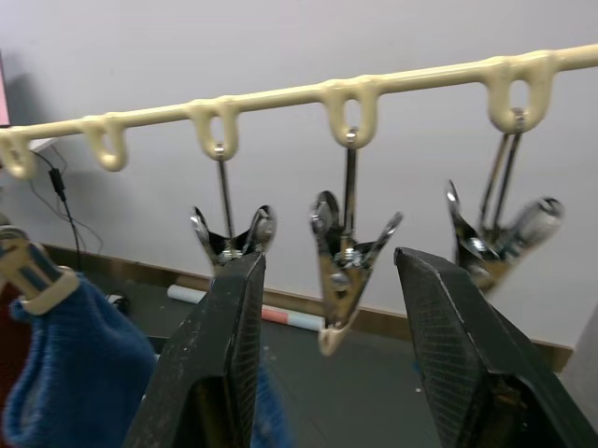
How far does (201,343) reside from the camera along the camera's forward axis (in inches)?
2.53

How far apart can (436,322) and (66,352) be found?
0.187 metres

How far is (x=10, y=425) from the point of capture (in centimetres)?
16.8

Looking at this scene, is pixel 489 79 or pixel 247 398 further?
pixel 489 79

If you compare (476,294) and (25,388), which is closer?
(476,294)

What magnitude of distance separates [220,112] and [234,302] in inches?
4.30

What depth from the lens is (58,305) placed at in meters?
0.181

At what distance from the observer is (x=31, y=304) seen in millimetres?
172

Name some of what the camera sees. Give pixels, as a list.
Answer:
- empty clip (344, 271)

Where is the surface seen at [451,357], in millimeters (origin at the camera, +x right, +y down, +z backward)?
(29, 26, -70)

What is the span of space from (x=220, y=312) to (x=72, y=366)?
163 millimetres

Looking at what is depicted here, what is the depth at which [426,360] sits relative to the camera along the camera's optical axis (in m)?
0.083

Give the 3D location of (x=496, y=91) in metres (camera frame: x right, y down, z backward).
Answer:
(0.076, -0.050, -0.140)

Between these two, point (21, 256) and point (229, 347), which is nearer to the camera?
point (229, 347)

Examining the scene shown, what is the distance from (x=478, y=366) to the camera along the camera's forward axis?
0.061m

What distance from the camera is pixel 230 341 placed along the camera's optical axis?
6.4cm

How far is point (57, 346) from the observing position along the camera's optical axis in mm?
179

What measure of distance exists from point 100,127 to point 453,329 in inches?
6.56
